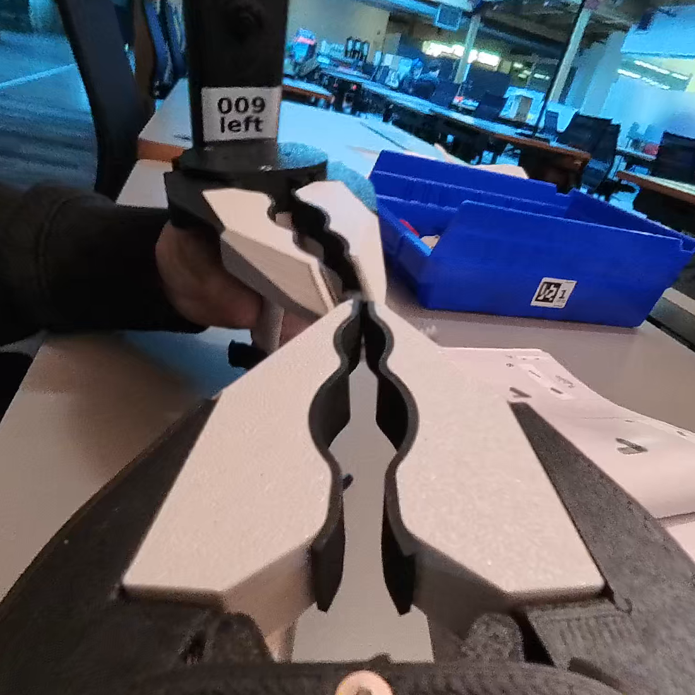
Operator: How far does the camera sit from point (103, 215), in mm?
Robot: approx. 299 millimetres
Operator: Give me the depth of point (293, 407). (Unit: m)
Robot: approx. 0.093 metres
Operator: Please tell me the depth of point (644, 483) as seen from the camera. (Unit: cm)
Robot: approx. 25.1 centimetres
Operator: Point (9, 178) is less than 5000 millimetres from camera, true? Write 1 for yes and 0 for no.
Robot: 1
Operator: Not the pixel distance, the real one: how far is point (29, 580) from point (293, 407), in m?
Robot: approx. 0.045 metres
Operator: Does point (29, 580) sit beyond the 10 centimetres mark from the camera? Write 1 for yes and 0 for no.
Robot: 0
